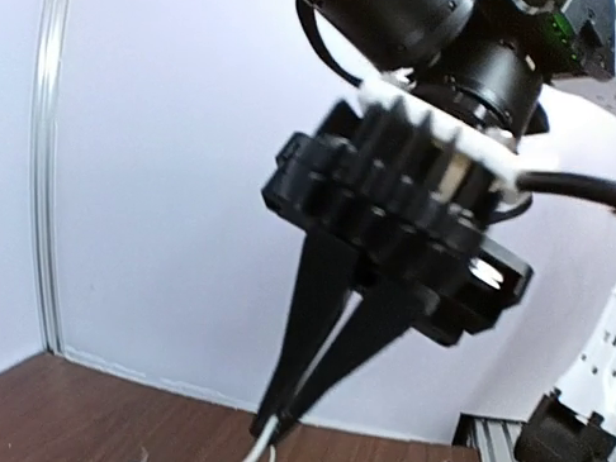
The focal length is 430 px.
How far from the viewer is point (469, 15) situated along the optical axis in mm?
156

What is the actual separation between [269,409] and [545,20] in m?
0.198

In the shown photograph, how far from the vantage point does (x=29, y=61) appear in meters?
0.575

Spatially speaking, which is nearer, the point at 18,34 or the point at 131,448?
the point at 131,448

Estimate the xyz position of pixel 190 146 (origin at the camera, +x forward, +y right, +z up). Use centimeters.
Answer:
(57.6, -16.3, 12.0)

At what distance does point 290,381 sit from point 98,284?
23.96 inches

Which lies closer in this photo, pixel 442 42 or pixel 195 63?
pixel 442 42

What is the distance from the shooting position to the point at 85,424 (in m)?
0.445

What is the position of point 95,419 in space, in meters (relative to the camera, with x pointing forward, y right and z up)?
(0.462, -0.272, -0.238)

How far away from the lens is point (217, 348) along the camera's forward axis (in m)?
0.604

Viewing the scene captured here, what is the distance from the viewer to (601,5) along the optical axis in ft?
0.515

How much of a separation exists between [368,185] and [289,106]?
0.430m

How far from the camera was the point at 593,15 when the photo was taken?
156mm

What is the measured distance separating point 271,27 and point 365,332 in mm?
506

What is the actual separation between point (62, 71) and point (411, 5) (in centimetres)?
67.7

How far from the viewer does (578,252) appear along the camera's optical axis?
0.473 metres

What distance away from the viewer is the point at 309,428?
19.84 inches

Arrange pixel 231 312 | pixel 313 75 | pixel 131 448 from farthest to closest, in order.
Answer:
pixel 231 312
pixel 313 75
pixel 131 448

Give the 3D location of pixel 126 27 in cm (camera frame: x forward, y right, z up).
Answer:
(57.7, -27.8, 32.5)

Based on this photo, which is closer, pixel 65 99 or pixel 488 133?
pixel 488 133

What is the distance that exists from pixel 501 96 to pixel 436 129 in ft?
0.147

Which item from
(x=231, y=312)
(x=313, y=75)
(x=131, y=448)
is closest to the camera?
(x=131, y=448)

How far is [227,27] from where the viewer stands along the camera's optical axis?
54.4 centimetres
